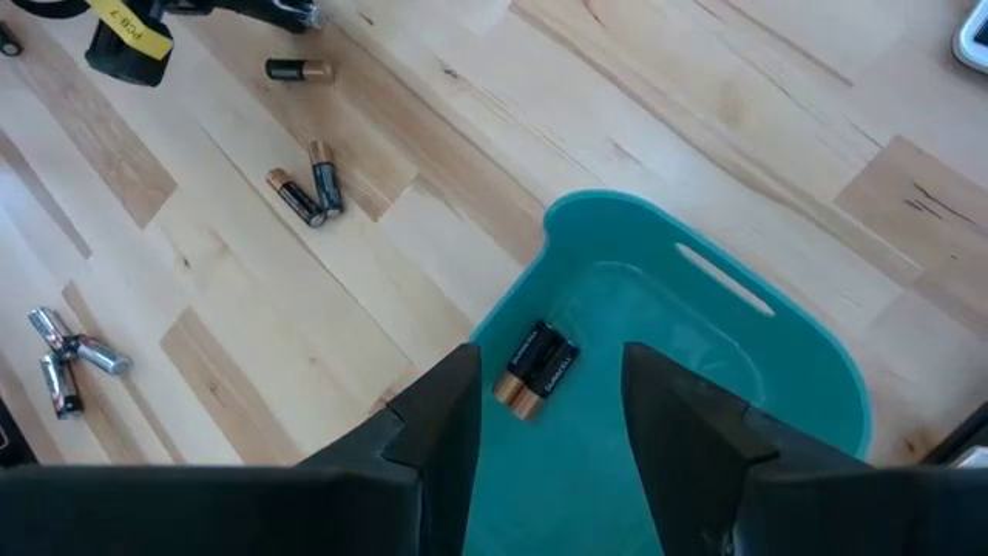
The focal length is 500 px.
**If the goal is to move the gripper away from the silvery battery at (67, 402), is the correct sideways direction left or right?**
right

**which one's closer to the fingertips, the copper-topped battery at (283, 68) or the black-and-copper cylindrical battery at (294, 193)?**
black-and-copper cylindrical battery

**Starting from the silvery battery at (67, 402), which way in the image do you go to reach the black-and-copper cylindrical battery at (294, 193): up or down?**
up

